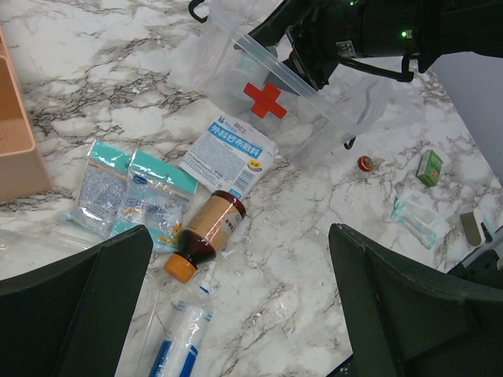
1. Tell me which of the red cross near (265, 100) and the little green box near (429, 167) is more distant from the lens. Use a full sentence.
Looking at the red cross near (265, 100) and the little green box near (429, 167), the one further back is the little green box.
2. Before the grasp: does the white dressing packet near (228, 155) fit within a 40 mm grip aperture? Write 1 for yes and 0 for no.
0
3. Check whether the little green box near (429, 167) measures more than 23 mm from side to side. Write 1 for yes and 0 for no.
1
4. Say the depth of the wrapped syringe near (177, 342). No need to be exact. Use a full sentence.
The wrapped syringe near (177, 342) lies at roughly 276 mm from the camera.
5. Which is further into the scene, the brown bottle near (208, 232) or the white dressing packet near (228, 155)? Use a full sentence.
In terms of distance to the camera, between the brown bottle near (208, 232) and the white dressing packet near (228, 155) the larger belongs to the white dressing packet.
